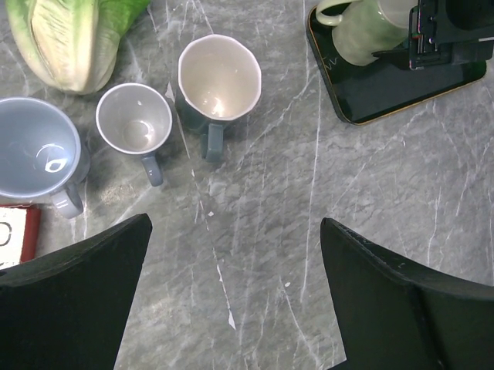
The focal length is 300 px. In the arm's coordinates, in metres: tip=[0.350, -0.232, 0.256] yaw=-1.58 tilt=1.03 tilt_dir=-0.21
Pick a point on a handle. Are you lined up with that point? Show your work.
Handle: pixel (211, 140)
Spot straight below the gripper: (182, 222)
Error right in the image ~ 0.014 m
Error up in the image ~ 0.079 m
Image right, in the arm's axes = (cos(yaw), sin(yaw)) = (cos(-1.58), sin(-1.58)) = (-0.009, -1.000)
Image up, in the arm's axes = (-sin(yaw), cos(yaw)) = (1.000, -0.009)
Move = error right * image right + error up * image up = 0.014 * (-0.009, -1.000) + 0.079 * (1.000, -0.009) = (0.079, -0.015) m
Target = tip + move = (0.350, -0.232) + (0.079, -0.015) = (0.429, -0.247) m
Distance to move = sqrt(0.079**2 + (-0.015)**2) = 0.080 m
Lined up (within 0.02 m)? 0.080 >= 0.02, so no
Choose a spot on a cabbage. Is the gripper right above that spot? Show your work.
Cabbage: pixel (67, 38)
Spot straight below the gripper: (182, 222)
Error right in the image ~ -0.123 m
Error up in the image ~ 0.173 m
Image right, in the arm's axes = (cos(yaw), sin(yaw)) = (cos(-1.58), sin(-1.58)) = (-0.009, -1.000)
Image up, in the arm's axes = (-sin(yaw), cos(yaw)) = (1.000, -0.009)
Move = error right * image right + error up * image up = -0.123 * (-0.009, -1.000) + 0.173 * (1.000, -0.009) = (0.174, 0.121) m
Target = tip + move = (0.350, -0.232) + (0.174, 0.121) = (0.524, -0.111) m
Distance to move = sqrt(0.174**2 + 0.121**2) = 0.212 m
Lined up (within 0.02 m)? 0.212 >= 0.02, so no
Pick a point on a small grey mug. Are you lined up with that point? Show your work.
Small grey mug: pixel (220, 77)
Spot straight below the gripper: (182, 222)
Error right in the image ~ 0.030 m
Error up in the image ~ 0.165 m
Image right, in the arm's axes = (cos(yaw), sin(yaw)) = (cos(-1.58), sin(-1.58)) = (-0.009, -1.000)
Image up, in the arm's axes = (-sin(yaw), cos(yaw)) = (1.000, -0.009)
Move = error right * image right + error up * image up = 0.030 * (-0.009, -1.000) + 0.165 * (1.000, -0.009) = (0.165, -0.031) m
Target = tip + move = (0.350, -0.232) + (0.165, -0.031) = (0.515, -0.263) m
Distance to move = sqrt(0.165**2 + (-0.031)**2) = 0.168 m
Lined up (within 0.02 m)? 0.168 >= 0.02, so no
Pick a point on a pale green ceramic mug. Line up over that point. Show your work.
Pale green ceramic mug: pixel (371, 26)
Spot straight below the gripper: (182, 222)
Error right in the image ~ 0.222 m
Error up in the image ~ 0.253 m
Image right, in the arm's axes = (cos(yaw), sin(yaw)) = (cos(-1.58), sin(-1.58)) = (-0.009, -1.000)
Image up, in the arm's axes = (-sin(yaw), cos(yaw)) = (1.000, -0.009)
Move = error right * image right + error up * image up = 0.222 * (-0.009, -1.000) + 0.253 * (1.000, -0.009) = (0.251, -0.224) m
Target = tip + move = (0.350, -0.232) + (0.251, -0.224) = (0.601, -0.456) m
Distance to move = sqrt(0.251**2 + (-0.224)**2) = 0.336 m
Lined up to begin with (within 0.02 m)? 0.336 >= 0.02, so no
